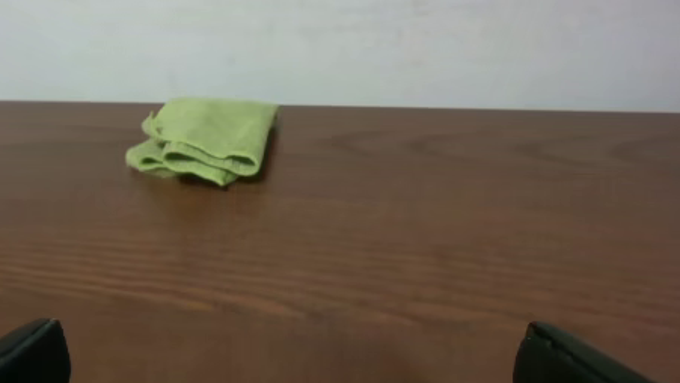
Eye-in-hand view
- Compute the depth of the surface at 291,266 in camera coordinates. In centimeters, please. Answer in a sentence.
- The surface at 291,266 lies at roughly 36.9 centimeters from the camera.
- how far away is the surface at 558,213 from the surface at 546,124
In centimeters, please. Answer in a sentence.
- Between the surface at 546,124 and the surface at 558,213, the distance is 18.2 centimeters.
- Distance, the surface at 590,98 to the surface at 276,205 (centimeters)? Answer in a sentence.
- Going straight from the surface at 590,98 to the surface at 276,205 covers 43.2 centimeters.
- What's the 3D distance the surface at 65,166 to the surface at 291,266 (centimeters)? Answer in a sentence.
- A straight line from the surface at 65,166 to the surface at 291,266 would be 29.4 centimeters long.
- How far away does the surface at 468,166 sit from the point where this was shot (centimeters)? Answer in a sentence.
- The camera depth at the surface at 468,166 is 49.8 centimeters.
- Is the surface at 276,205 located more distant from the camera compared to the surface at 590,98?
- No.
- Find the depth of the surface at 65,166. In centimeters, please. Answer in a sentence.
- Seen from the camera, the surface at 65,166 lies at a depth of 49.0 centimeters.
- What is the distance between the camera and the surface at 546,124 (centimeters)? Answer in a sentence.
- The camera's distance to the surface at 546,124 comes out to 57.9 centimeters.
